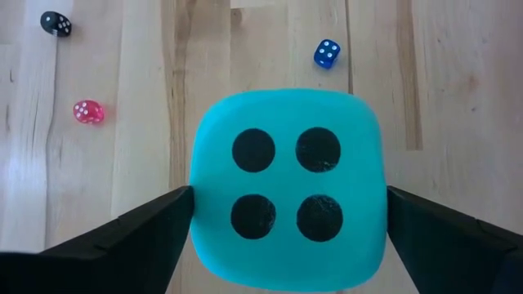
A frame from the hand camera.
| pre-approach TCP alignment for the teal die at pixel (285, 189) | Left: 0.2 centimeters; up: 0.7 centimeters. |
